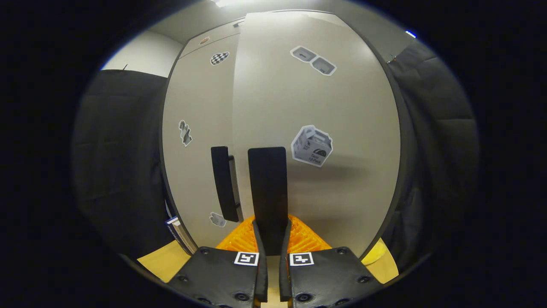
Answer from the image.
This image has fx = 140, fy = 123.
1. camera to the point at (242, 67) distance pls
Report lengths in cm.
It's 13.9 centimeters away.
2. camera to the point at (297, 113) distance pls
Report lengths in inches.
I'd estimate 5.4 inches.
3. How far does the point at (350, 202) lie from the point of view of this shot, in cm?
It's about 14.0 centimeters away.
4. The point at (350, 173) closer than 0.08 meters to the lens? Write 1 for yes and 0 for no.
0
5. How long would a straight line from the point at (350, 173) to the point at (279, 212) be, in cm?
Approximately 9.0 centimeters.
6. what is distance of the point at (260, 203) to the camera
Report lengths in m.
Maybe 0.119 meters.
